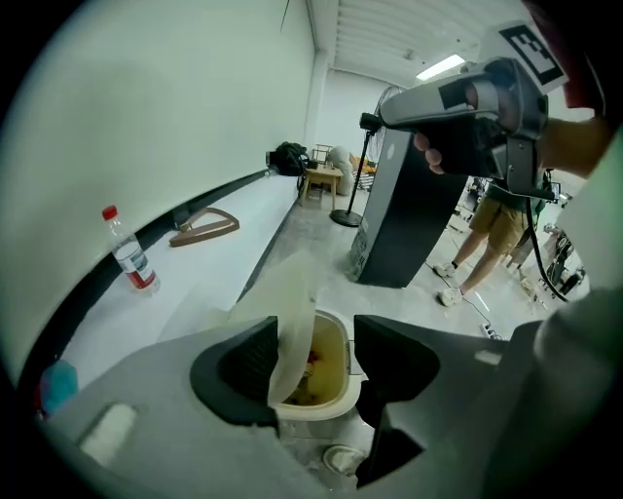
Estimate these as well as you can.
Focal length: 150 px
- Is it more than 28 centimeters from the camera to the wooden triangle @ (203, 228)?
[1] Yes
[2] No
- 1
- closer one? the spot at (319, 265) / the black cabinet @ (404, 224)
[1] the black cabinet @ (404, 224)
[2] the spot at (319, 265)
- 1
- depth of the spot at (303, 132)
[1] 53 centimeters
[2] 107 centimeters
[3] 215 centimeters
- 3
